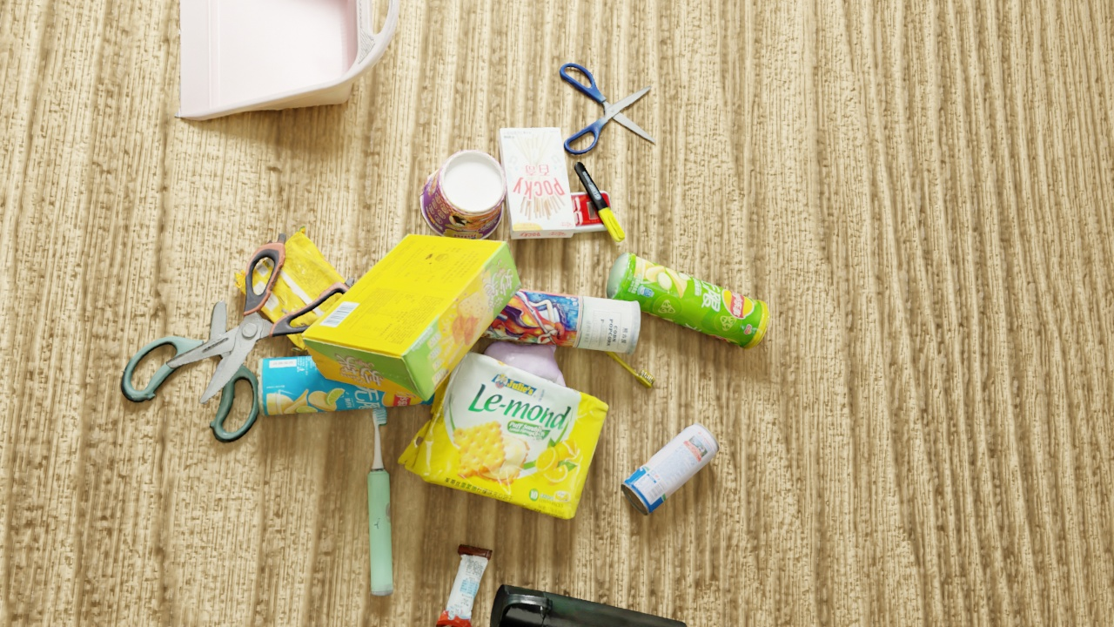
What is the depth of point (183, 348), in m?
0.932
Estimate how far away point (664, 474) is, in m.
1.028
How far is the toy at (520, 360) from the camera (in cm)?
103.4
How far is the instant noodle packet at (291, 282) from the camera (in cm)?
97.5
